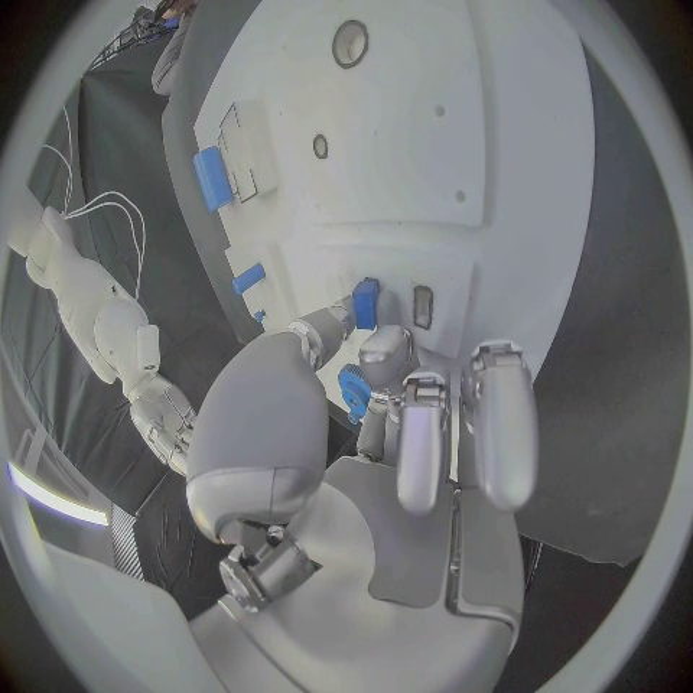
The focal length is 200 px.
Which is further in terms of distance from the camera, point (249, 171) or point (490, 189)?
point (249, 171)

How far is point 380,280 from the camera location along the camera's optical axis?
0.124m

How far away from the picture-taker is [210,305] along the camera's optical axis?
1006 millimetres

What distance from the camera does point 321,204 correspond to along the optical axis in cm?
11.9

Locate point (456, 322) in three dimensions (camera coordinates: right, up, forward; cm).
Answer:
(6.2, 1.3, 10.2)

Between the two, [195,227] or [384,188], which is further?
[195,227]

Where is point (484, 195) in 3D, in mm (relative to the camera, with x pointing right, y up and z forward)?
(62, 57, 66)

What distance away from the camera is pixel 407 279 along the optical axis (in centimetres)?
11.0

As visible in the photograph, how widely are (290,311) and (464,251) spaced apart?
194mm

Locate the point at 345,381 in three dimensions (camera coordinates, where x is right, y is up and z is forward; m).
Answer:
(-0.004, -0.029, 0.219)

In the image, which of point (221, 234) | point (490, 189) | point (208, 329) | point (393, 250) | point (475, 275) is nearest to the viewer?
point (490, 189)

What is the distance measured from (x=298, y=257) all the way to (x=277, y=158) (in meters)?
0.076

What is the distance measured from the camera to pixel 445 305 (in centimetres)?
10.2

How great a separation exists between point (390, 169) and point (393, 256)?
0.040m

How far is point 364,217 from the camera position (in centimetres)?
10.5

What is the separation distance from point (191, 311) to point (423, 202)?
1.273 m

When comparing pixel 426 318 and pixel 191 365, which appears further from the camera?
pixel 191 365

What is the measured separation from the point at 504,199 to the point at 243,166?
0.193 metres

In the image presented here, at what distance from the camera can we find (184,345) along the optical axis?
0.909 meters

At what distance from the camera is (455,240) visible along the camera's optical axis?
85 millimetres

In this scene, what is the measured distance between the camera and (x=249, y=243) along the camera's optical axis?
222 millimetres

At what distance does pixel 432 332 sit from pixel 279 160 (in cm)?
15.9

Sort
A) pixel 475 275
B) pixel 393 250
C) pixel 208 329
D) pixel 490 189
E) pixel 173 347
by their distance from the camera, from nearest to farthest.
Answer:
pixel 490 189
pixel 475 275
pixel 393 250
pixel 173 347
pixel 208 329
